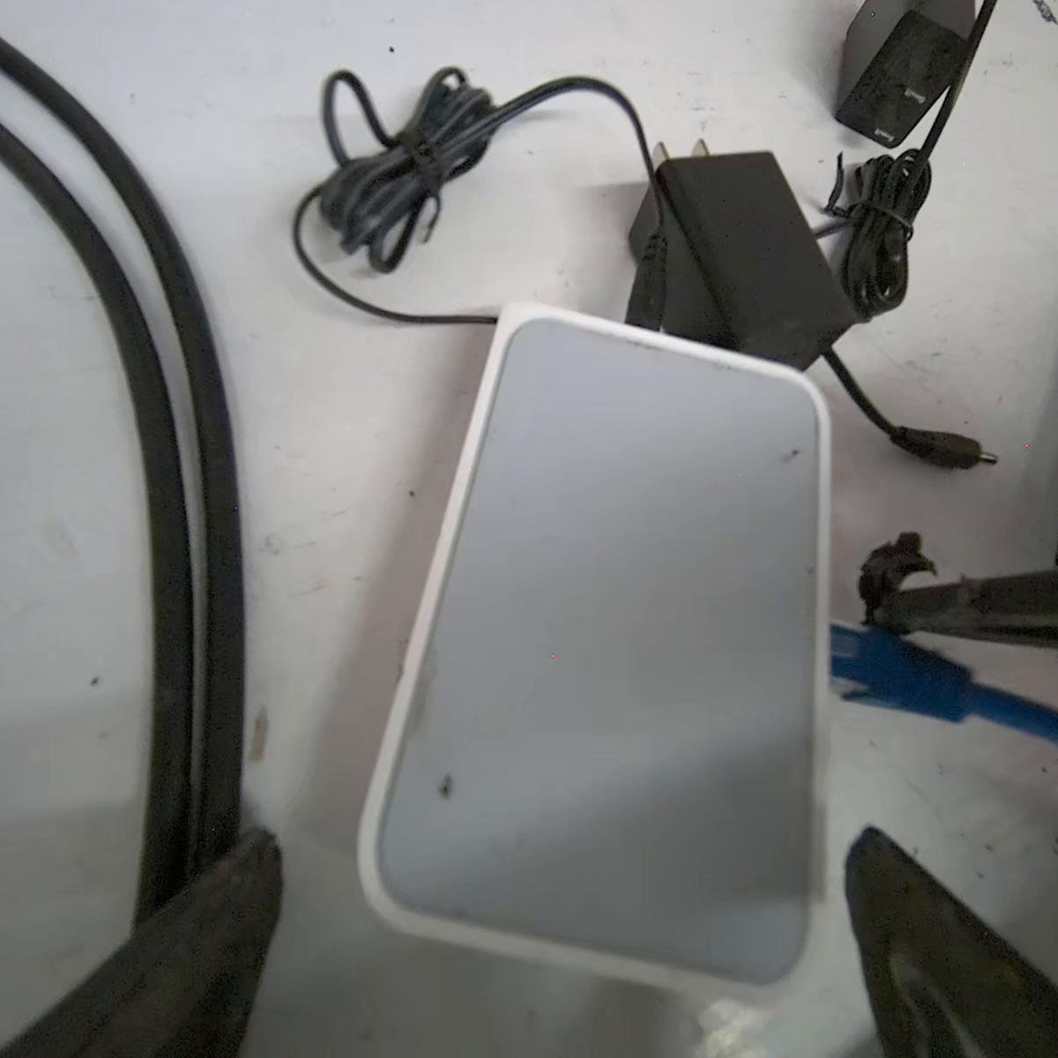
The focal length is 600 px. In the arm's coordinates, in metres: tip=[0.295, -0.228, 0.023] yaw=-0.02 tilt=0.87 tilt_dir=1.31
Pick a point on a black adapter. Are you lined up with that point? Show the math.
Black adapter: at (734, 257)
Going straight down, the gripper lands at: (554, 860)
Offset right in the image ≈ 0.042 m
Offset up in the image ≈ 0.115 m
Image right, in the arm's axes = (cos(yaw), sin(yaw)) = (cos(-0.02), sin(-0.02)) = (1.000, -0.020)
Image up, in the arm's axes = (-sin(yaw), cos(yaw)) = (0.020, 1.000)
Move = offset right · image right + offset up · image up = 0.042 · (1.000, -0.020) + 0.115 · (0.020, 1.000) = (0.044, 0.114) m
New position = tip + move = (0.295, -0.228) + (0.044, 0.114) = (0.339, -0.114) m
Distance to move = √(0.044² + 0.114²) = 0.122 m
Lined up (within 0.02 m)? 0.122 ≥ 0.02, so no
